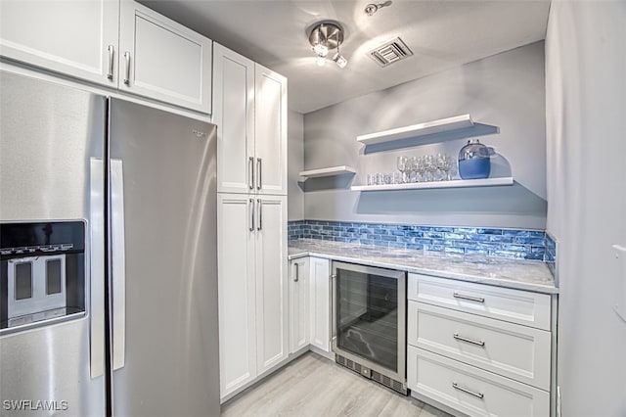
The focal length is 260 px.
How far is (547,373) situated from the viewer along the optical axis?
127cm

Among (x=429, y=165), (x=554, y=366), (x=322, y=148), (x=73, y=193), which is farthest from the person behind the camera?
(x=322, y=148)

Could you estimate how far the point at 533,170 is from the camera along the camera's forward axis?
6.02 feet

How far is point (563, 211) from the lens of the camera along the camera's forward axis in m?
1.10

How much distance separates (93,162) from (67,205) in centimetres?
19

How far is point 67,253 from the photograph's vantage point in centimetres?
105

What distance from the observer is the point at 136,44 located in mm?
1303

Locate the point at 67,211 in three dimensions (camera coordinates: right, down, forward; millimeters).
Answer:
(-976, 14, 1019)

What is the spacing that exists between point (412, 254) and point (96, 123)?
2211 millimetres

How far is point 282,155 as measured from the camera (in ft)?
6.87

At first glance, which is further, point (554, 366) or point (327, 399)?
point (327, 399)

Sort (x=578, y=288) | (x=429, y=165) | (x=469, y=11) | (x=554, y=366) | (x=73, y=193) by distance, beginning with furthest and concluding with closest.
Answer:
(x=429, y=165), (x=469, y=11), (x=554, y=366), (x=73, y=193), (x=578, y=288)

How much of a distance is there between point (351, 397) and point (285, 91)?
2353 mm

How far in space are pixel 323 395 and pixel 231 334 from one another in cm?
79

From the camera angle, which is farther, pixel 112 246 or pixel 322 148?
pixel 322 148

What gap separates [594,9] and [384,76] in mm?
1788

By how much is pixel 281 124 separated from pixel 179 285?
137 centimetres

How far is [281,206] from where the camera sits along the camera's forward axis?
207 centimetres

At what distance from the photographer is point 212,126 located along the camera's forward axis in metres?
1.53

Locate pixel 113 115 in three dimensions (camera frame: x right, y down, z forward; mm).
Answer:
(-878, -412, 1132)

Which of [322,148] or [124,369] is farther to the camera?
[322,148]

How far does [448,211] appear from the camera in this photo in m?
2.19

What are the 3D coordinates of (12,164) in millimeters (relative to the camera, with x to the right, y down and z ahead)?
(-1069, -155, 912)
